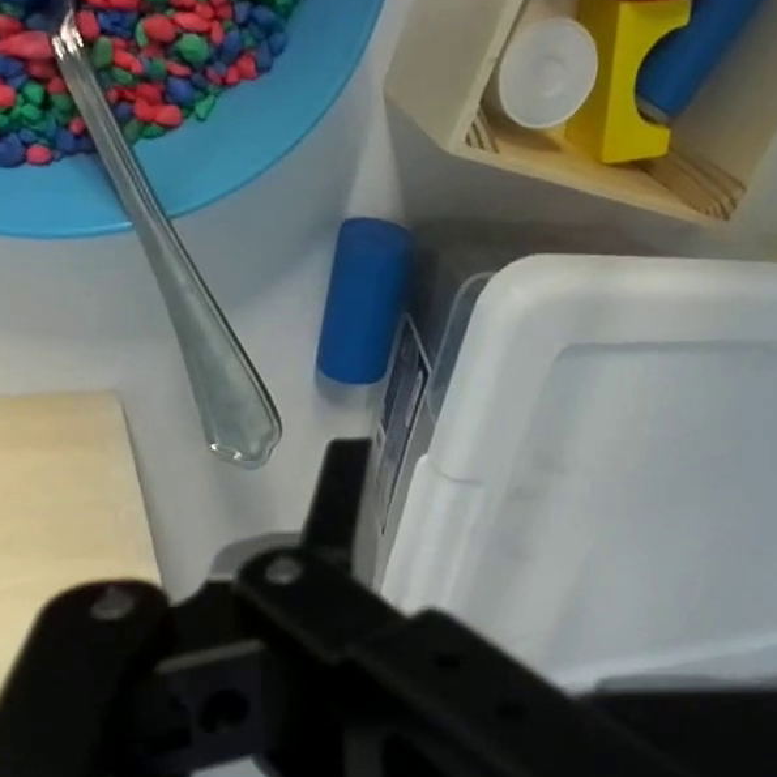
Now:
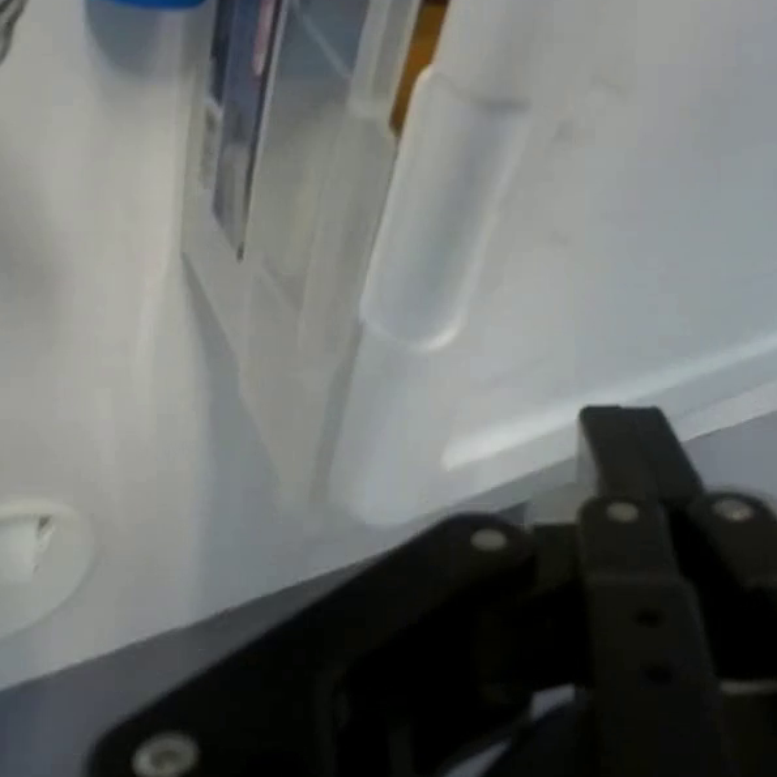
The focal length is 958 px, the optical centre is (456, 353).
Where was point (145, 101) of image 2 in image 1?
[344, 420]
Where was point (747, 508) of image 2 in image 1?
on the gripper
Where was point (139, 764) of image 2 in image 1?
on the gripper
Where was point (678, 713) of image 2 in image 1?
on the gripper
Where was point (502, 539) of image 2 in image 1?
on the gripper
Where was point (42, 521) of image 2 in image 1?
hidden
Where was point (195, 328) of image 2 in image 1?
hidden
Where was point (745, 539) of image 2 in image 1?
on the gripper
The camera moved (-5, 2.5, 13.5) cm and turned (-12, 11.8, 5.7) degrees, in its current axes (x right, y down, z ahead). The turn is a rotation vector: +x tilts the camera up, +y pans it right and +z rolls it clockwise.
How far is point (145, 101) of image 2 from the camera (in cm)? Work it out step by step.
Same point in image 1: (344, 420)
Lens distortion: small
Without the rotation = (344, 420) rotated by (12, -11.8, -5.7) degrees = (132, 238)
Disparity in y = 238 - 101 = 137 px
Pixels from centre = 238 - 353 = -115 px
Depth = (focal length · move down - pixels from centre · move ahead) / disparity = (958 · 2.5 - (-115) · 13.5) / 137 = (2395 - (-1552.5)) / 137 = 3947.5 / 137 = 28.8 cm
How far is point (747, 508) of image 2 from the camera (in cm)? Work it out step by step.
Same point in image 1: it moves with the camera, so can't triangulate
Depth ≈ 12.9 cm
